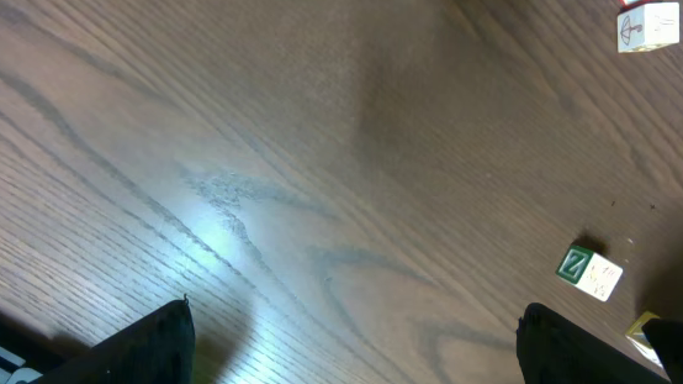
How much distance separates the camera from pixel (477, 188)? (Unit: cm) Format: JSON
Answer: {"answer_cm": 32.3}
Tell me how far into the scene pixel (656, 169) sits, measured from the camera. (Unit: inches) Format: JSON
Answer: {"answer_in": 13.1}
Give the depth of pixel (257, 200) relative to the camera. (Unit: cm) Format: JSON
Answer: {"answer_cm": 31.1}
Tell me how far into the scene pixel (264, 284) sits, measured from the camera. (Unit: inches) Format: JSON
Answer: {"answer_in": 12.6}
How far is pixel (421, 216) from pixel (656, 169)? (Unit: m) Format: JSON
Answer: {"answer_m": 0.213}
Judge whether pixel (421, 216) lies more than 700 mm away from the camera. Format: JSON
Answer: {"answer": false}
